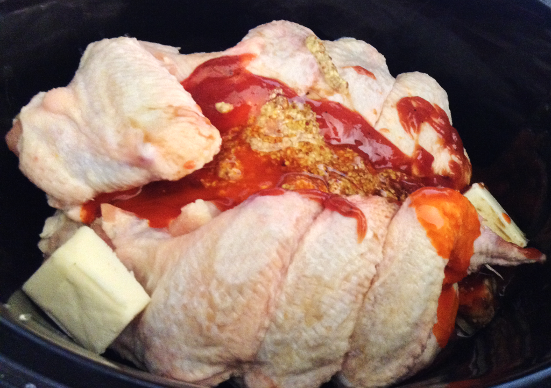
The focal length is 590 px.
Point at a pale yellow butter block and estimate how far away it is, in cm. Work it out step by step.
Pixel: (87, 291)
Endpoints: (54, 251), (120, 331)
Span in the image = sqrt((120 - 54)^2 + (331 - 251)^2) = 104 px
True span: about 4.4 cm
Distance = focal length * true span / span in the image = 590 * 4.4 / 104 = 25.0 cm
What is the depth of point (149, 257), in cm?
26.9
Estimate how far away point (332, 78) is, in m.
0.308
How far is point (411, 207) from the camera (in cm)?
27.0
